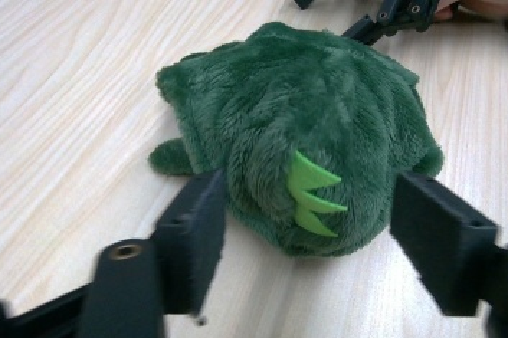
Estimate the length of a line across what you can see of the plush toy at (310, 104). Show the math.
Actual size: about 10.7 cm
Opposite edges: (238, 218), (350, 41)
Apparent size = sqrt((350 - 238)^2 + (218 - 41)^2) = 209 px
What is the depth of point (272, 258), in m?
0.175
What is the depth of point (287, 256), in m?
0.176
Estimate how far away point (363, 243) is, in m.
0.143
